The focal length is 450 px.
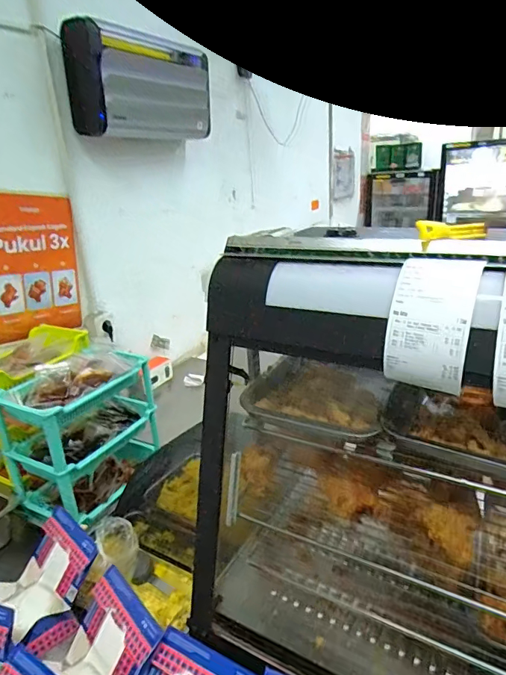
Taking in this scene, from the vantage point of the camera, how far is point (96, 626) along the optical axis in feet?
2.378

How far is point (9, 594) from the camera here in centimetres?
85.8

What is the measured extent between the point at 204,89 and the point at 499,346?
150.2 cm

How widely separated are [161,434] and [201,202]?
0.941 m

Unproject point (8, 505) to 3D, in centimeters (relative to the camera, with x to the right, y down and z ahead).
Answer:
(-54.0, 37.2, 99.1)

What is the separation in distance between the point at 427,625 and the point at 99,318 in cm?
116.3

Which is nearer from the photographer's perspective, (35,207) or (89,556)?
(89,556)

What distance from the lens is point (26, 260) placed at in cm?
124.2

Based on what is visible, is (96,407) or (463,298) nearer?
(463,298)

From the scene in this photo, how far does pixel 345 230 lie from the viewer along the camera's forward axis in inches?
28.76

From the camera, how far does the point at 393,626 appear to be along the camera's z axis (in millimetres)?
648

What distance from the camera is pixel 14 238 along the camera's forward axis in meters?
1.192

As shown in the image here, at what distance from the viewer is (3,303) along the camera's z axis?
1210 mm

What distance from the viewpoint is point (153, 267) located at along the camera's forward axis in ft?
5.646

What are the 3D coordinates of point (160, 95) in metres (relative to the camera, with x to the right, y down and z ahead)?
(-0.298, -0.780, 1.449)

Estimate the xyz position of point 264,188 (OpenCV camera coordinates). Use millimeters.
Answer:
(58, -742, 2234)

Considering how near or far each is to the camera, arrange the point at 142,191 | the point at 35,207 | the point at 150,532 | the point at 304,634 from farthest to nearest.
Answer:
1. the point at 142,191
2. the point at 35,207
3. the point at 150,532
4. the point at 304,634

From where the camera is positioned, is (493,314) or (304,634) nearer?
(493,314)

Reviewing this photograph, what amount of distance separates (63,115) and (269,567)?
1.254 metres

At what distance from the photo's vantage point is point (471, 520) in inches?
21.35

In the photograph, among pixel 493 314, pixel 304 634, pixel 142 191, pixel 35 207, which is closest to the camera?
pixel 493 314

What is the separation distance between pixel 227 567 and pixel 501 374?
20.79 inches

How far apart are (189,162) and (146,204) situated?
0.262m
